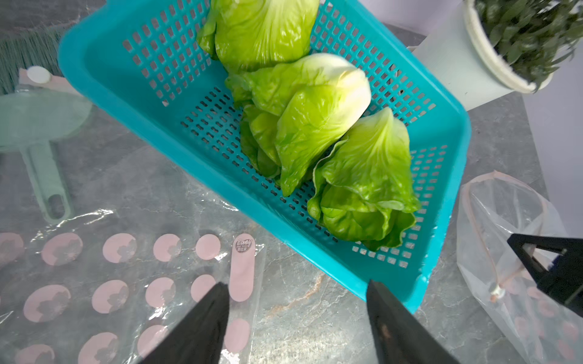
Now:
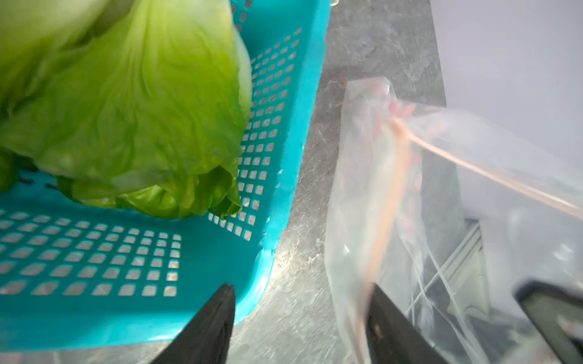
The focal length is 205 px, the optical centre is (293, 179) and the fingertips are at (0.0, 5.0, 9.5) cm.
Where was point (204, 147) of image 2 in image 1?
[410, 200]
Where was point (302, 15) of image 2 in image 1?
[448, 137]
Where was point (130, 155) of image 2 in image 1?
[387, 193]
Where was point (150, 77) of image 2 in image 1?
[387, 160]
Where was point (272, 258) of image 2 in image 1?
[426, 284]
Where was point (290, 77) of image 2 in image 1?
[439, 172]
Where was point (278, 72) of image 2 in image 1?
[426, 167]
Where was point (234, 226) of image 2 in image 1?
[386, 257]
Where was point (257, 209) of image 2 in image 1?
[413, 248]
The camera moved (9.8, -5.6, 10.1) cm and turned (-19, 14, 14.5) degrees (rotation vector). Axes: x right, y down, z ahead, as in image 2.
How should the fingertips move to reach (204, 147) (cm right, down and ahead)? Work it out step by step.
Same point in image 1: (410, 200)
Lens distortion: small
With the camera's turn undone = (410, 200) rotated by (19, -14, -14.5) degrees = (347, 110)
Disparity in x = 347 - 204 = 143 px
Pixels from centre = 347 - 293 = 54 px
Depth = (focal length · move right - pixels from centre · move ahead) / disparity = (205 · 9.8 - 54 · 10.1) / 143 = (2009 - 545.4) / 143 = 1463.6 / 143 = 10.2 cm
Right of the camera = (x - centre x) · depth / focal length = (204 - 293) · 10.2 / 205 = -4.4 cm
Down from the camera = (y - centre y) · depth / focal length = (147 - 179) · 10.2 / 205 = -1.6 cm
Offset = (right, down, depth) - fingertips = (-4.4, -1.6, 10.2) - (0.0, 5.0, 9.5) = (-4.4, -6.6, 0.7) cm
Is that point where the fingertips would close? no
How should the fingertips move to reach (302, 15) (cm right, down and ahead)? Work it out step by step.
Same point in image 1: (448, 137)
Lens distortion: small
With the camera's turn undone = (448, 137) rotated by (19, -14, -14.5) degrees = (374, 36)
Disparity in x = 374 - 302 = 72 px
Pixels from centre = 374 - 293 = 81 px
Depth = (focal length · move right - pixels from centre · move ahead) / disparity = (205 · 9.8 - 81 · 10.1) / 72 = (2009 - 818.1) / 72 = 1190.9 / 72 = 16.5 cm
Right of the camera ≈ 0.7 cm
Down from the camera ≈ -12.4 cm
Offset = (right, down, depth) - fingertips = (0.7, -12.4, 16.5) - (0.0, 5.0, 9.5) = (0.7, -17.4, 7.0) cm
Is that point where the fingertips would close? no
